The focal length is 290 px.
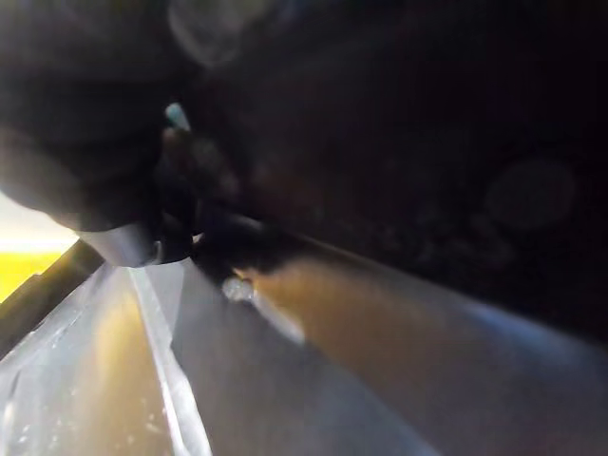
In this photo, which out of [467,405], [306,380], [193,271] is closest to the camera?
[467,405]

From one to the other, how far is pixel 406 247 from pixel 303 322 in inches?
1.45

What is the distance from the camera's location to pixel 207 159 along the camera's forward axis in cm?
8.7

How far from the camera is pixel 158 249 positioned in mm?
86

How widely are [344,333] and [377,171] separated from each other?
0.041m

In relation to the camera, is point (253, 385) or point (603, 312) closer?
point (603, 312)

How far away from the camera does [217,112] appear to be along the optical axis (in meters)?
0.072

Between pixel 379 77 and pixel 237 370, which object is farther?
pixel 237 370

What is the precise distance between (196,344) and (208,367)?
0.036ft

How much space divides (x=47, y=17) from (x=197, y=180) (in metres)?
0.064

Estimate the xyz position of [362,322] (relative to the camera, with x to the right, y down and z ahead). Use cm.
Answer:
(1.6, 2.0, 7.0)

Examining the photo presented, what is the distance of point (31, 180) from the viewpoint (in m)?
0.044

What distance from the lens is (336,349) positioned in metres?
0.074

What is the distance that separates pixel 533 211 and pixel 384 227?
1.32 inches

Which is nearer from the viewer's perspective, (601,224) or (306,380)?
(601,224)

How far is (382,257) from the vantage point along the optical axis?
0.067 m

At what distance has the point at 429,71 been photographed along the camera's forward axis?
6.5 cm

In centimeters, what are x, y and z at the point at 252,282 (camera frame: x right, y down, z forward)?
(-1.5, 1.5, 9.7)

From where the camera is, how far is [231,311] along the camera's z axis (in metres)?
0.105

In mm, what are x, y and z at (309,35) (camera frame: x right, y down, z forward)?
(2, -37, 52)

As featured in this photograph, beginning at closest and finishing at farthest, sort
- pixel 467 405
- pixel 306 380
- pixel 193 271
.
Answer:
pixel 467 405 < pixel 306 380 < pixel 193 271

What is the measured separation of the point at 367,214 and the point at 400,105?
2.3 centimetres

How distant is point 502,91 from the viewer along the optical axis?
0.060 metres
